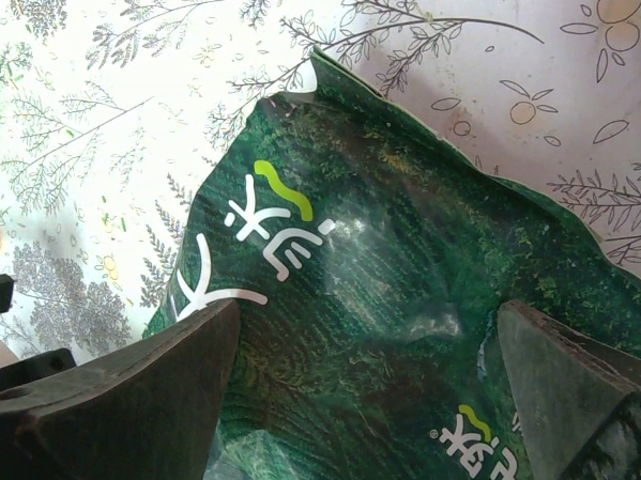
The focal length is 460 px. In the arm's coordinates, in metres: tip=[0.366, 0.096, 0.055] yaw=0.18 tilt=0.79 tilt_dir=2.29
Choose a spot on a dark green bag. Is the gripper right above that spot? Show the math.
Dark green bag: pixel (372, 227)
Spot straight below the gripper: (367, 310)
Offset right in the picture: about 0.003 m
Offset up in the picture: about 0.027 m
Picture right, in the arm's axes = (cos(yaw), sin(yaw)) = (cos(0.18), sin(0.18)) = (0.984, 0.179)
Picture up, in the arm's axes = (-sin(yaw), cos(yaw)) = (-0.179, 0.984)
Move = offset right * picture right + offset up * picture up = 0.003 * (0.984, 0.179) + 0.027 * (-0.179, 0.984) = (-0.002, 0.027) m
Goal = tip + move = (0.366, 0.096) + (-0.002, 0.027) = (0.364, 0.123) m
Distance to move = sqrt((-0.002)^2 + 0.027^2) = 0.027 m
Lined up (within 0.02 m)? 0.027 >= 0.02, so no
